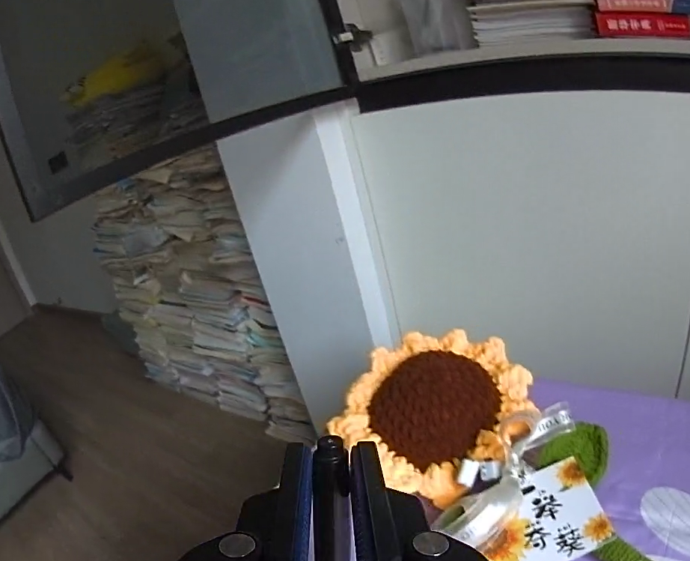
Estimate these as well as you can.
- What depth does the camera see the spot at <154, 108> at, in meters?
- About 0.451 m.
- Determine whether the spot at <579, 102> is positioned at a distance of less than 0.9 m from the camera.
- Yep.
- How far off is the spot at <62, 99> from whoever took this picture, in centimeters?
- About 36.9 cm.
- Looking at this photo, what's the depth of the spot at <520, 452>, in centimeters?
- About 35.8 cm.
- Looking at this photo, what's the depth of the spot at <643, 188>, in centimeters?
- About 51.4 cm.
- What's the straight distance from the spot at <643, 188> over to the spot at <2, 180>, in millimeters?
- About 3557 mm.
